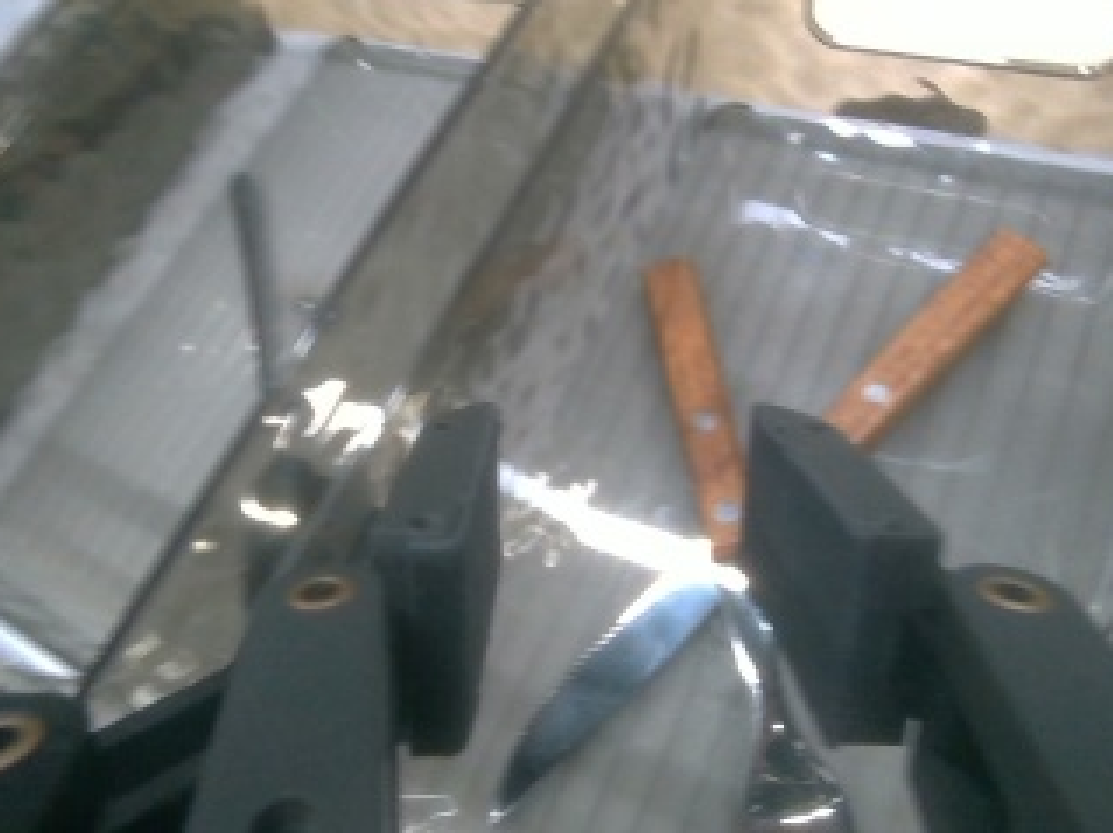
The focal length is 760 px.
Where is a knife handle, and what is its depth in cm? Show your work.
Location: (971, 299)
Edge pixels: (914, 315), (960, 358)
Apparent size = √((960 − 914)² + (358 − 315)²) = 63 px
Physical size ≈ 1.7 cm
Distance from the camera = focal length × physical size / apparent size = 760 × 1.7 / 63 = 20.5 cm
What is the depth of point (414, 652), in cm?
7.4
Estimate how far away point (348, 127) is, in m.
0.315
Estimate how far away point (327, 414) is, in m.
0.186
